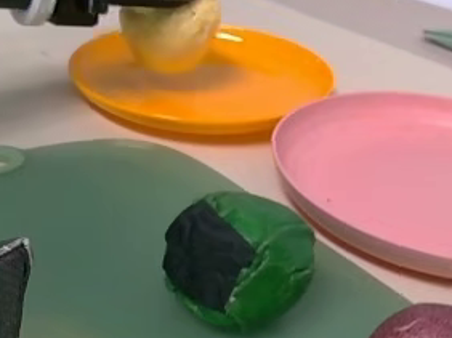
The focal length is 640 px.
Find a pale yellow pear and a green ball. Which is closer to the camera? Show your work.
Pale yellow pear: at (169, 40), depth ~ 42.9 cm
Green ball: at (239, 249), depth ~ 23.5 cm
Depths: 23.5 < 42.9
Answer: green ball
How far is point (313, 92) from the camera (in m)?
0.472
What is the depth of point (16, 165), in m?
0.368
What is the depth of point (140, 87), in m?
0.473
